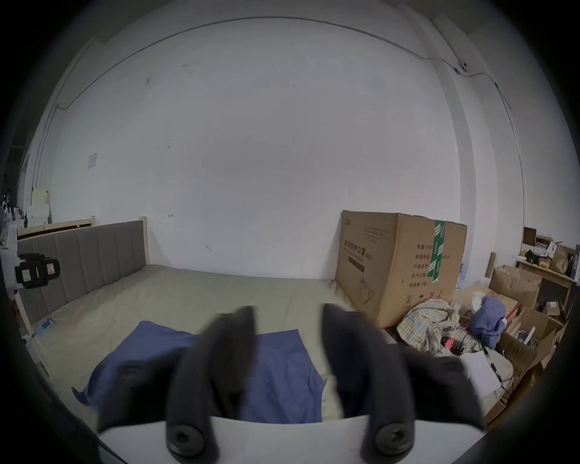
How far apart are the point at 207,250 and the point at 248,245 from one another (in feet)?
1.02

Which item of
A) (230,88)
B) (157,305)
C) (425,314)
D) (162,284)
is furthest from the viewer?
(230,88)

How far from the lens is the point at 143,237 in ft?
3.41

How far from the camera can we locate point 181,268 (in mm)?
1141

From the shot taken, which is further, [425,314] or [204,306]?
[204,306]

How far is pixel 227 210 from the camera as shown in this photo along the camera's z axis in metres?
1.11

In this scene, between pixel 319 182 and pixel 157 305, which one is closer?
pixel 157 305

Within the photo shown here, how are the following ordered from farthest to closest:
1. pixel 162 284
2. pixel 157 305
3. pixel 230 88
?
pixel 230 88 > pixel 162 284 > pixel 157 305

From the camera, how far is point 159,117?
96.7 centimetres

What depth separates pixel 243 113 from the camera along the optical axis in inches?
40.38

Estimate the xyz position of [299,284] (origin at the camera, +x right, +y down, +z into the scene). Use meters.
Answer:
(0.063, 0.335, 1.078)

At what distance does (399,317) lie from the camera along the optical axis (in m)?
0.61

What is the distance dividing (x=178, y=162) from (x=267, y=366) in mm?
1361

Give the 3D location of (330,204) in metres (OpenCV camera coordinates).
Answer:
(0.278, -0.194, 1.148)

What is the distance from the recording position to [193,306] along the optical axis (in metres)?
0.68

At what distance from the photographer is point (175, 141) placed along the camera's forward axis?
101.8 centimetres

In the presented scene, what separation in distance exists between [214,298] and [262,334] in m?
0.37

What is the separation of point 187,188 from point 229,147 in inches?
16.48

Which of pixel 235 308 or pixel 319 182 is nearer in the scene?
pixel 235 308

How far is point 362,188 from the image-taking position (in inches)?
44.77

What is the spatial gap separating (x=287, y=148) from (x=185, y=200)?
0.82m

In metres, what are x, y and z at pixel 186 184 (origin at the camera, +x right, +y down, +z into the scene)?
(-0.748, -0.347, 1.071)

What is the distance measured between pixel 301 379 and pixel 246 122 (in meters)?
1.41
